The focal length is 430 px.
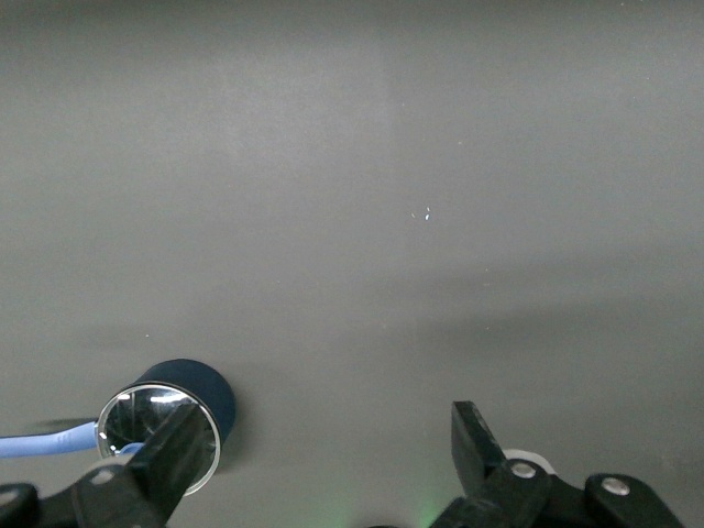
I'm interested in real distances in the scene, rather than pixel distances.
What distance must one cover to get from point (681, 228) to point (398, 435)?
0.491 metres

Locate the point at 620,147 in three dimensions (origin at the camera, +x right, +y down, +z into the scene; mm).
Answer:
(343, -156, 546)

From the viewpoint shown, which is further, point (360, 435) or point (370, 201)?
point (360, 435)

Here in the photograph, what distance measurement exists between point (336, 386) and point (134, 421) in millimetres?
289

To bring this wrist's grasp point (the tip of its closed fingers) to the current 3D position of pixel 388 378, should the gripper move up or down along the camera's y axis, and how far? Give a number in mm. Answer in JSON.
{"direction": "down", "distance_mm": 102}

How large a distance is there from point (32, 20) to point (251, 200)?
35.2 centimetres

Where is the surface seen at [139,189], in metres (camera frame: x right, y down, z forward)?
(-0.298, -0.109, 0.584)

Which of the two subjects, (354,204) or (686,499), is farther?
(686,499)

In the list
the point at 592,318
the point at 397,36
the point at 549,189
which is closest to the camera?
the point at 397,36

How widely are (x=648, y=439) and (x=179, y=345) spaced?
0.719m

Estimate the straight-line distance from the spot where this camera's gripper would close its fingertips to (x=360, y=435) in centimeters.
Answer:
53.0

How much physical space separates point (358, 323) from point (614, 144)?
1.359 ft

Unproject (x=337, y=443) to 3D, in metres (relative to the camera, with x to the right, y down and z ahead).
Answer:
(-0.029, 0.273, 0.662)

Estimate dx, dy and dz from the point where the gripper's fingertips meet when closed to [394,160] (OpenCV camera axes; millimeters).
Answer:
(61, -205, 398)

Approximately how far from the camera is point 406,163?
56.2cm

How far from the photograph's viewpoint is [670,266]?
57.9 cm

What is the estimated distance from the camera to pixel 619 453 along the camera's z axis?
2.116ft

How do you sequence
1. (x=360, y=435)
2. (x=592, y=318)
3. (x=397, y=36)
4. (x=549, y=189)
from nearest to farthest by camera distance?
(x=397, y=36) → (x=549, y=189) → (x=592, y=318) → (x=360, y=435)

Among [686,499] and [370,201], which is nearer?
[370,201]

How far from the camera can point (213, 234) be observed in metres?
0.594

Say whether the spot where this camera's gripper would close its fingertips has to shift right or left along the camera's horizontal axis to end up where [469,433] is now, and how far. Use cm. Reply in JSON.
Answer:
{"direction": "right", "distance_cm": 4.4}

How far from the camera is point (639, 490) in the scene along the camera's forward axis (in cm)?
9.5

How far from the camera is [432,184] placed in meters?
0.567

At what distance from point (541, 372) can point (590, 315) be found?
10.7 cm

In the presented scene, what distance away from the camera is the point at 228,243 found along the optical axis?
0.596 m

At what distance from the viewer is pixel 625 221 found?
1.861ft

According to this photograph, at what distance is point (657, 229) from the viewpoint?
56.8 cm
